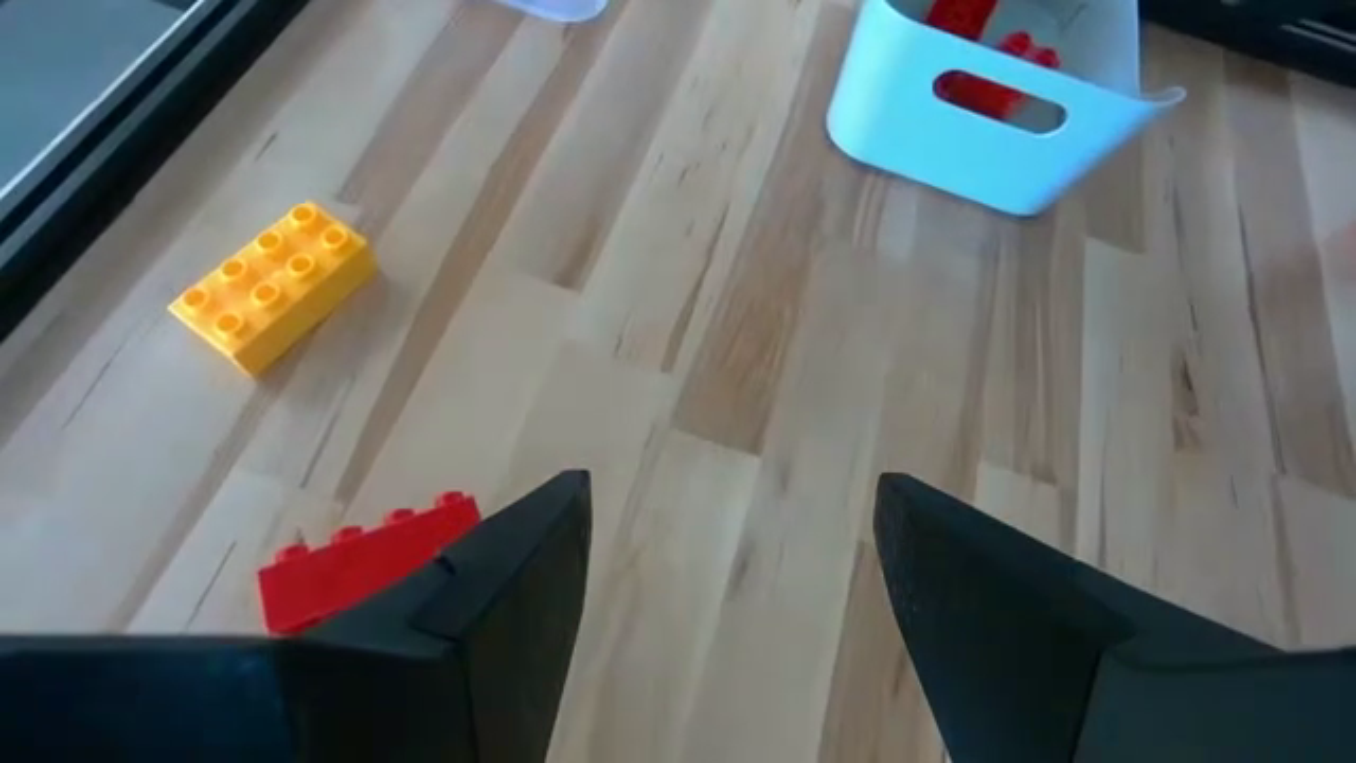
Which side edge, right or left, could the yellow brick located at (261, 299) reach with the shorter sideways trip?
left

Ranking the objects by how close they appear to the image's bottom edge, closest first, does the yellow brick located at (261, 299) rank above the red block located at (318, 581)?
no

